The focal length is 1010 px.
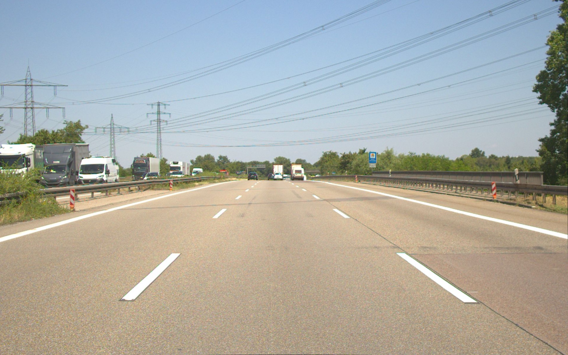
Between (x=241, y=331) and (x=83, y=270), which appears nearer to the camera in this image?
(x=241, y=331)

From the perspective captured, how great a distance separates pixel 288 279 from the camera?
13.7 m

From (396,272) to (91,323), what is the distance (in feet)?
19.2

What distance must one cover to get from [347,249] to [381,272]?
3.75m

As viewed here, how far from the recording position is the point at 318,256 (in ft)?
56.2

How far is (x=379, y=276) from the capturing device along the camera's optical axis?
1408 centimetres

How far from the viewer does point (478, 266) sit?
605 inches

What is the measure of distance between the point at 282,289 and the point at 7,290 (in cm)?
336

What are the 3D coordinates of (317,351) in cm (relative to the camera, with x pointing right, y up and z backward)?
(29, -146, -837)

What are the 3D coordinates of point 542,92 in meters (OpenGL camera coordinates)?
(15.07, 4.66, -58.70)

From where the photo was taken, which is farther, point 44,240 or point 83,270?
point 44,240

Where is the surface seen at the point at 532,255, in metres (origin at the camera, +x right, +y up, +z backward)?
(4.23, -1.37, -17.11)

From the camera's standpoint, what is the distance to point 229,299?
11.6 meters

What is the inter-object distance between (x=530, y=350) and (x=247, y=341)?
240 centimetres

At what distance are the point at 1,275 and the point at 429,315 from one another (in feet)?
21.4

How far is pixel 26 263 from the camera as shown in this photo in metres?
15.8

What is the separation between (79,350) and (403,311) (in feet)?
12.4

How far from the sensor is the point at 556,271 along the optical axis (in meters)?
14.6

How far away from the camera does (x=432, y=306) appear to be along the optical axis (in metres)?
11.1

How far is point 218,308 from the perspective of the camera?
11.0 m

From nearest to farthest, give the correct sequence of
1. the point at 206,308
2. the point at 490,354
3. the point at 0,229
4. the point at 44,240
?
the point at 490,354
the point at 206,308
the point at 44,240
the point at 0,229

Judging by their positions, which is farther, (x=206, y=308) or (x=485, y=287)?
(x=485, y=287)

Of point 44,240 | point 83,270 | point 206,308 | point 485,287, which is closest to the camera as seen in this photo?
point 206,308
